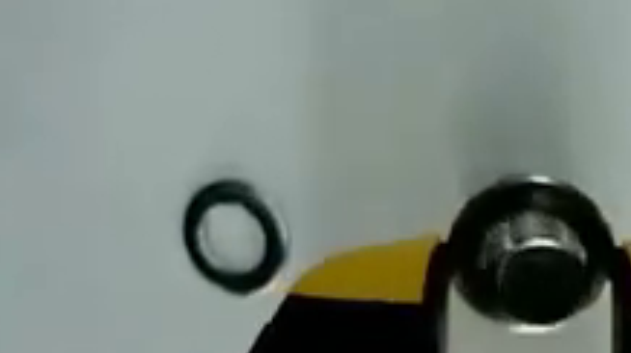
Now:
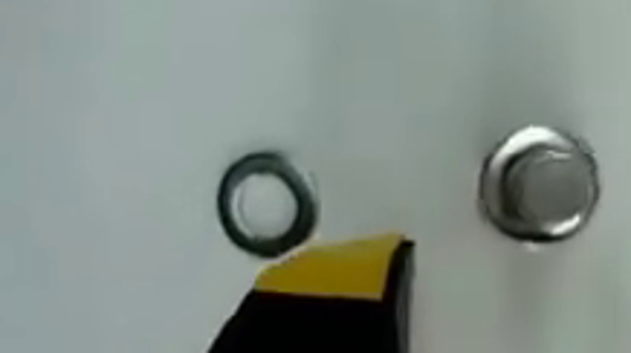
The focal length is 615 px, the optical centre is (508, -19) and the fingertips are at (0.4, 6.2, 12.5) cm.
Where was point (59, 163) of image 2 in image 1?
[35, 179]
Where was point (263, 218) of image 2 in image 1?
[231, 250]
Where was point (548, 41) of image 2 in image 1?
[546, 55]
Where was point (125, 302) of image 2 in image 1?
[105, 326]
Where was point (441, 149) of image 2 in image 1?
[425, 175]
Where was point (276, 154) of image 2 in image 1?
[245, 183]
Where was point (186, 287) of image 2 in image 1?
[161, 316]
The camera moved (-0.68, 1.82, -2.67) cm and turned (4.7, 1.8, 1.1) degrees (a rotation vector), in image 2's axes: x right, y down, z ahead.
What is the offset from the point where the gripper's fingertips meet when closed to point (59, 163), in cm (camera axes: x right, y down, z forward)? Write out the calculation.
In image 1: (35, 179)
Lens distortion: too large to triangulate
Depth by eye ≈ 17.7 cm
Right of the camera ≈ -16.7 cm
Down from the camera ≈ 6.8 cm
From the fingertips = (right, down, depth) - fingertips = (-16.7, 6.8, 17.7) - (0.4, 6.2, 12.5) = (-17.1, 0.6, 5.2) cm
Is that point where the fingertips would close? no
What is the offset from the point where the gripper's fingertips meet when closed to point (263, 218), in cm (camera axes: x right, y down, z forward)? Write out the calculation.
In image 1: (231, 250)
Lens distortion: too large to triangulate
Depth by eye ≈ 17.7 cm
Right of the camera ≈ -7.9 cm
Down from the camera ≈ 7.7 cm
From the fingertips = (right, down, depth) - fingertips = (-7.9, 7.7, 17.7) - (0.4, 6.2, 12.5) = (-8.3, 1.5, 5.2) cm
Is that point where the fingertips would close? no
